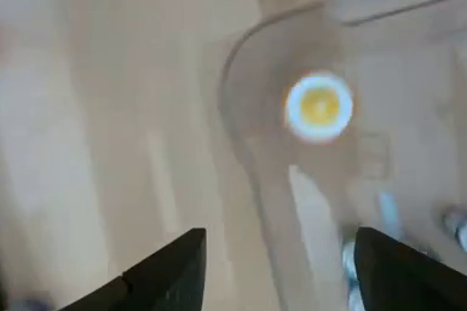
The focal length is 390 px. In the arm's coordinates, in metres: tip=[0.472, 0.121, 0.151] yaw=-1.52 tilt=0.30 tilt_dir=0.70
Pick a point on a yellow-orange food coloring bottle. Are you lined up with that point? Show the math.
Yellow-orange food coloring bottle: at (318, 108)
Where the gripper would land: (305, 175)
Offset right in the picture ≈ 0.009 m
Offset up in the picture ≈ 0.039 m
Picture right, in the arm's axes = (cos(yaw), sin(yaw)) = (cos(-1.52), sin(-1.52)) = (0.051, -0.999)
Picture up, in the arm's axes = (-sin(yaw), cos(yaw)) = (0.999, 0.051)
Move = offset right * picture right + offset up * picture up = 0.009 * (0.051, -0.999) + 0.039 * (0.999, 0.051) = (0.039, -0.007) m
Goal = tip + move = (0.472, 0.121) + (0.039, -0.007) = (0.511, 0.114) m
Length of the move = sqrt(0.039^2 + (-0.007)^2) = 0.040 m
Lined up (within 0.02 m)? 0.040 >= 0.02, so no
